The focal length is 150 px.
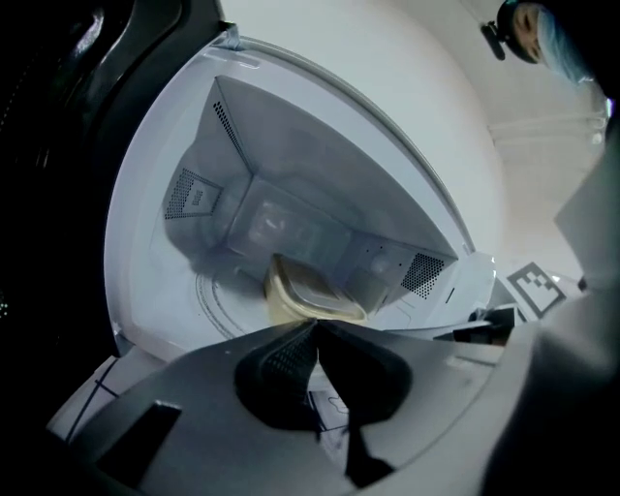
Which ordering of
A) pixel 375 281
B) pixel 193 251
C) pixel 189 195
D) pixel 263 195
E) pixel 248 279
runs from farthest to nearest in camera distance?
1. pixel 263 195
2. pixel 375 281
3. pixel 248 279
4. pixel 193 251
5. pixel 189 195

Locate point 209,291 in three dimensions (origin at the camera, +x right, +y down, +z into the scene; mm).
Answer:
(-115, 50, 143)

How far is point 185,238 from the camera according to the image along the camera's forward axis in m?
0.158

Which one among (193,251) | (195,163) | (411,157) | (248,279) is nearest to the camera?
(411,157)

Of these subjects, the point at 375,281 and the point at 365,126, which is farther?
the point at 375,281

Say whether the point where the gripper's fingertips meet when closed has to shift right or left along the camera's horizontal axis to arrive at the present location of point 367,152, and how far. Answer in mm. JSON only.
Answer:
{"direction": "right", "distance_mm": 27}

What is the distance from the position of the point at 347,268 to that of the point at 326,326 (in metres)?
0.257

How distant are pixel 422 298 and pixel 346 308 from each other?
108mm

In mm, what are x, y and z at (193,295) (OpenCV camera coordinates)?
(-122, 50, 123)

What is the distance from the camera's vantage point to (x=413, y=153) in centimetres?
8.5

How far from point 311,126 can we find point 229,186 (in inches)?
8.91

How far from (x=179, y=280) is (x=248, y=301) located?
0.085 meters

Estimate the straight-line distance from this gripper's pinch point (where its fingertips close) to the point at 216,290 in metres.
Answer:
0.127

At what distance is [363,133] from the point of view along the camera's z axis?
0.074 m

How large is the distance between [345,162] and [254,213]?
270 mm

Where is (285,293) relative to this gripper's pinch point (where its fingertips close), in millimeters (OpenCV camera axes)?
(-34, -8, 30)

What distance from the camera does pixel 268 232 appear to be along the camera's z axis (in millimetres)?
337

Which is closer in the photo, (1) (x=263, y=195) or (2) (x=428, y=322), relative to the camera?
(2) (x=428, y=322)

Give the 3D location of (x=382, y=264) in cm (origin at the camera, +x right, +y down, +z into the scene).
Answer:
(12.9, 3.2, 25.1)

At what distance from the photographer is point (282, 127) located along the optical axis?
0.086 m

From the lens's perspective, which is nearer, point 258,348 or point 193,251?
point 258,348

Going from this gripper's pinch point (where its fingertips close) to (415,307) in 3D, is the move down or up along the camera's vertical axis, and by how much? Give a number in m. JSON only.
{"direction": "down", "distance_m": 0.029}

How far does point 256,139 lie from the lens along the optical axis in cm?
12.2

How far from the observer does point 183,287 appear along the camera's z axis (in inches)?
4.95

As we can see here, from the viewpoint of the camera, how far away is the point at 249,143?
135 mm

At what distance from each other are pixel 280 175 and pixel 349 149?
0.189m

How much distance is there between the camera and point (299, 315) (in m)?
0.133
